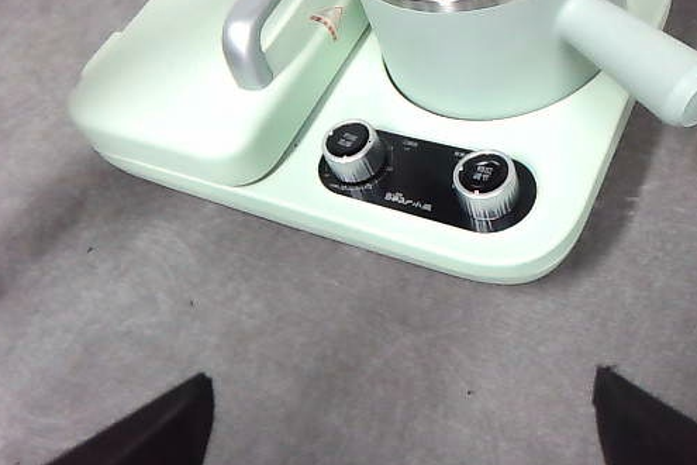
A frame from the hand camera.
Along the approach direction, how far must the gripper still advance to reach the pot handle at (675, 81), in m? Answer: 0.178
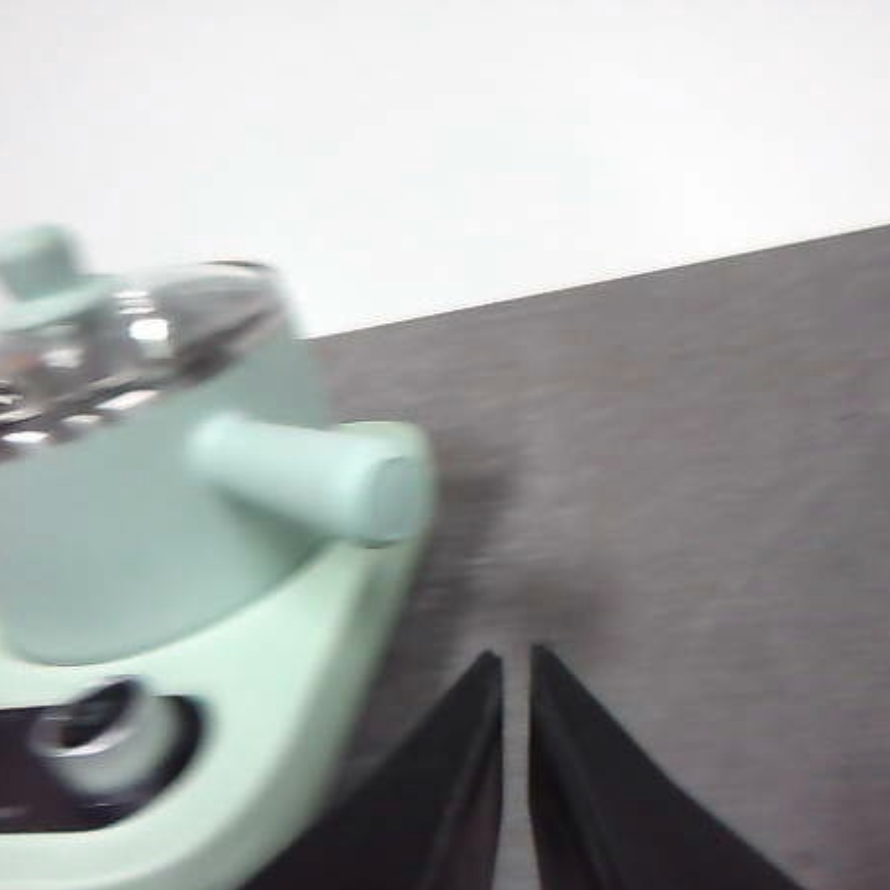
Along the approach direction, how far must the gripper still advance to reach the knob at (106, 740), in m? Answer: 0.097
